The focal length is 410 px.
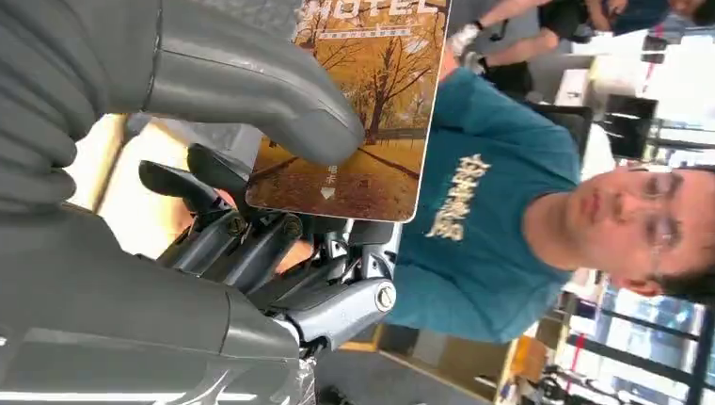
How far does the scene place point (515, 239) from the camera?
2.279 ft

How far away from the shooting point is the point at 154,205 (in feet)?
1.387

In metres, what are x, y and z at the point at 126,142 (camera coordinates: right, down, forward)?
(-0.222, -0.057, 0.388)

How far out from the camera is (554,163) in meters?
0.711

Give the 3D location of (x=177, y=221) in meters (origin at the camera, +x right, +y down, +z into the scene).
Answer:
(-0.200, 0.021, 0.448)

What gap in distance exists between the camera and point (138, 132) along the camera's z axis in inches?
15.20

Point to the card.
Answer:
[361, 82]

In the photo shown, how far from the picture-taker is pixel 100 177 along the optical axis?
14.85 inches

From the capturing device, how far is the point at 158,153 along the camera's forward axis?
416mm

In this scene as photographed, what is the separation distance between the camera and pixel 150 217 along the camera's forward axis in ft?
1.386

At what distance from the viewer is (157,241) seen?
1.420ft
